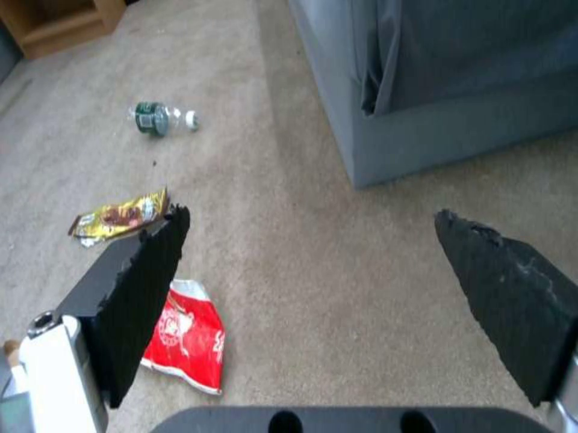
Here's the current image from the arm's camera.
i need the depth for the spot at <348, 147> About 48.4 centimeters from the camera.
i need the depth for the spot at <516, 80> About 38.3 centimeters from the camera.
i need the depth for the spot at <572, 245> About 39.5 centimeters from the camera.
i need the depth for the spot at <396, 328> About 38.2 centimeters from the camera.
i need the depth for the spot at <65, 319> About 6.8 centimeters from the camera.
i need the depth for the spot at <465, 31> About 32.7 centimeters from the camera.
